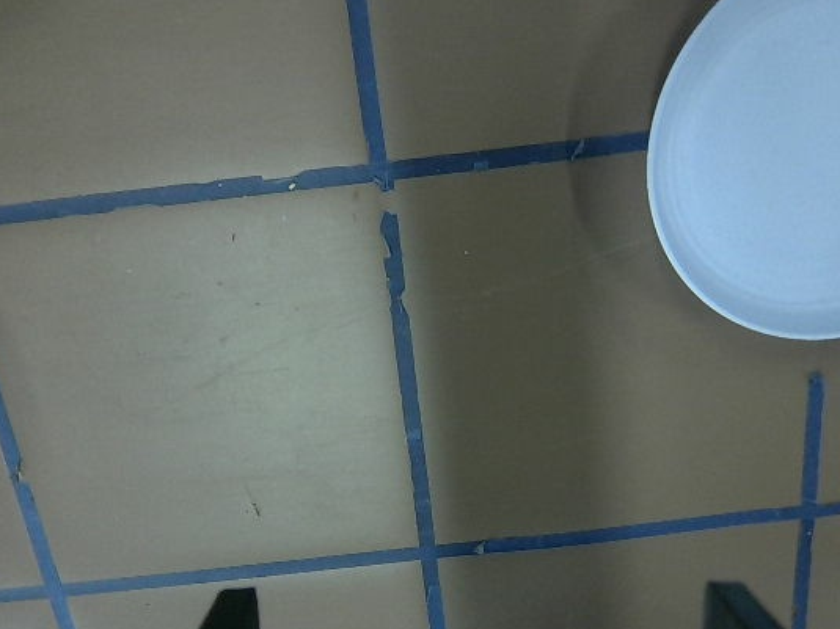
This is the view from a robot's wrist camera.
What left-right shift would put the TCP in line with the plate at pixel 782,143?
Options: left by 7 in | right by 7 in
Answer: right by 7 in
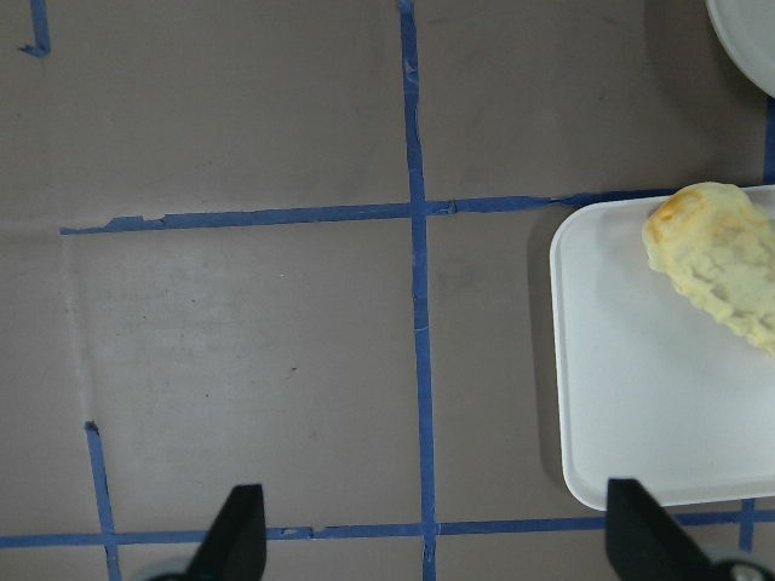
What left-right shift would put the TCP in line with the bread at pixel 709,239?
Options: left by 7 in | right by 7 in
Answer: right by 7 in
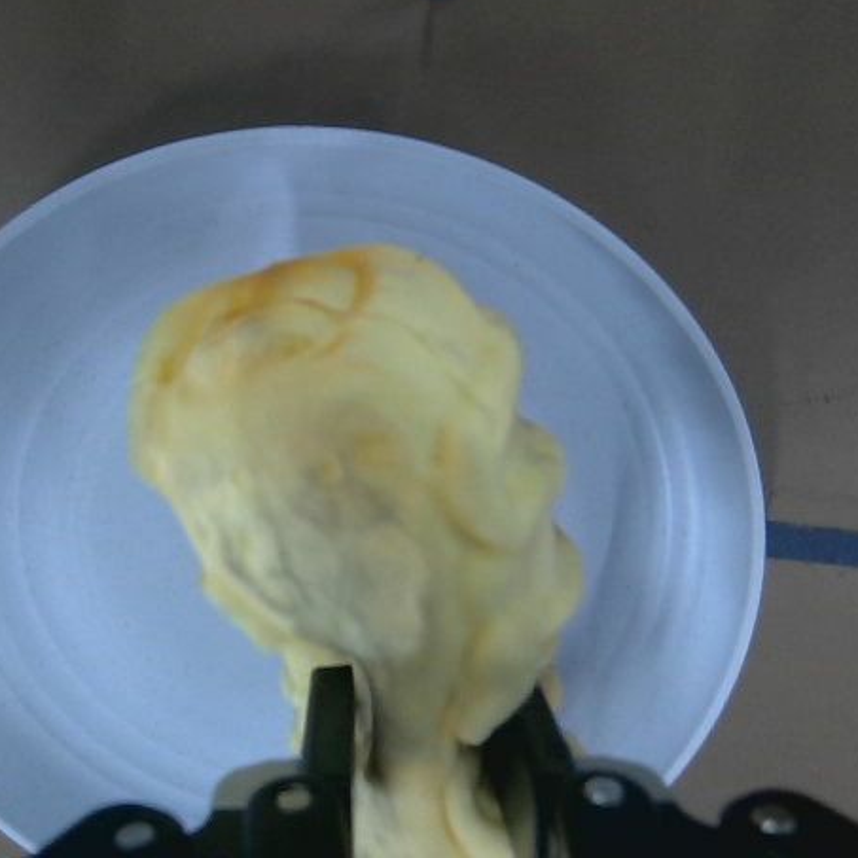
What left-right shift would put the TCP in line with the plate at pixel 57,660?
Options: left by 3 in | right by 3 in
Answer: left by 3 in
